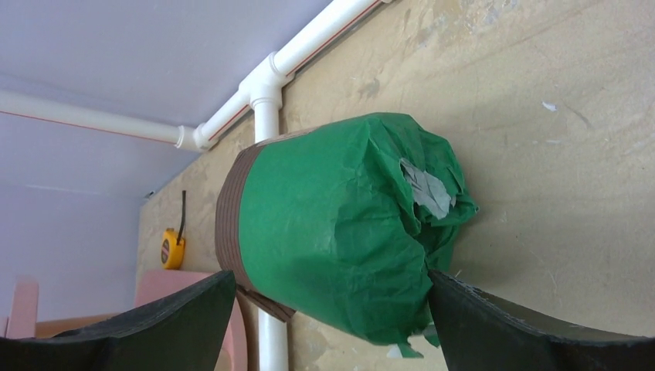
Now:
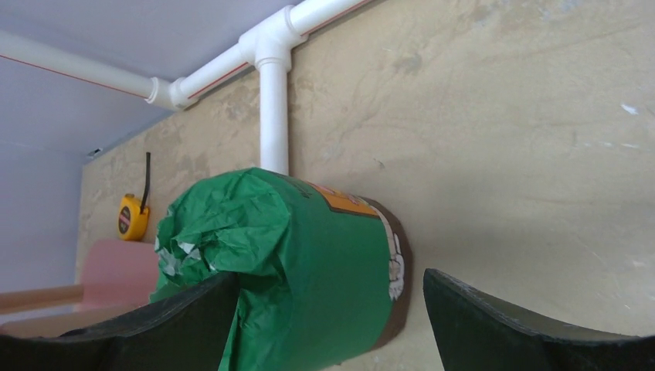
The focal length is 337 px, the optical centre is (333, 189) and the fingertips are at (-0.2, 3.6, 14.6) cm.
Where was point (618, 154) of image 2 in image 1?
[544, 151]
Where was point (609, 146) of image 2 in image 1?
[536, 144]
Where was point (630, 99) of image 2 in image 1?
[549, 97]
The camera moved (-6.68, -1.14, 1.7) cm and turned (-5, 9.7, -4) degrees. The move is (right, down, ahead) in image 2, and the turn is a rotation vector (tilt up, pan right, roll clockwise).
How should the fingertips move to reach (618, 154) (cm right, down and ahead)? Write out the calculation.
Match in image 1: (544, 151)
Lens distortion: small
With the camera's turn undone = (544, 151) rotated by (5, -9.7, 4) degrees = (476, 137)
Parallax in x = 476 - 618 = -142 px
Pixels from centre = 476 - 333 = 143 px
Depth = (focal length * move right - pixels from centre * move ahead) / parallax = (337 * (-6.68) - 143 * 1.7) / (-142) = (-2251.16 - 243.1) / (-142) = -2494.26 / (-142) = 17.6 cm
Right of the camera ~ 15.2 cm
Down from the camera ~ -1.8 cm
Offset = (right, down, depth) - fingertips = (15.2, -1.8, 17.6) - (-0.2, 3.6, 14.6) = (15.4, -5.4, 3.0) cm
Would the fingertips close on that exact spot? no
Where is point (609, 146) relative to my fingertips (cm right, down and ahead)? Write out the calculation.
Match in image 1: (536, 144)
Lens distortion: small
With the camera's turn undone = (536, 144) rotated by (5, -9.7, 4) degrees = (470, 130)
Parallax in x = 470 - 609 = -139 px
Pixels from centre = 470 - 333 = 137 px
Depth = (focal length * move right - pixels from centre * move ahead) / parallax = (337 * (-6.68) - 137 * 1.7) / (-139) = (-2251.16 - 232.9) / (-139) = -2484.06 / (-139) = 17.9 cm
Right of the camera ~ 15.0 cm
Down from the camera ~ -2.3 cm
Offset = (right, down, depth) - fingertips = (15.0, -2.3, 17.9) - (-0.2, 3.6, 14.6) = (15.2, -5.9, 3.3) cm
Would the fingertips close on that exact spot? no
